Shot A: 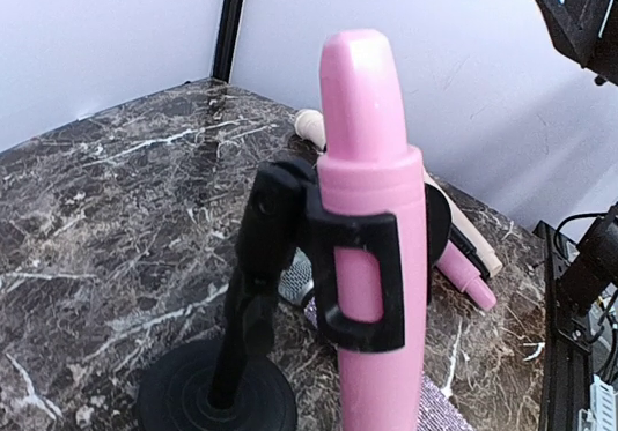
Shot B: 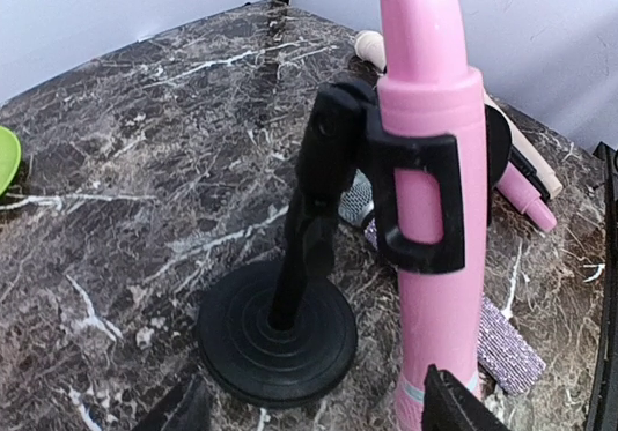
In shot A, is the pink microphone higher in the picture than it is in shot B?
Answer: no
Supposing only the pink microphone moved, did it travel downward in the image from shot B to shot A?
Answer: yes
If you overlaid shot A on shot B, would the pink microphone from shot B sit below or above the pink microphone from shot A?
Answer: above
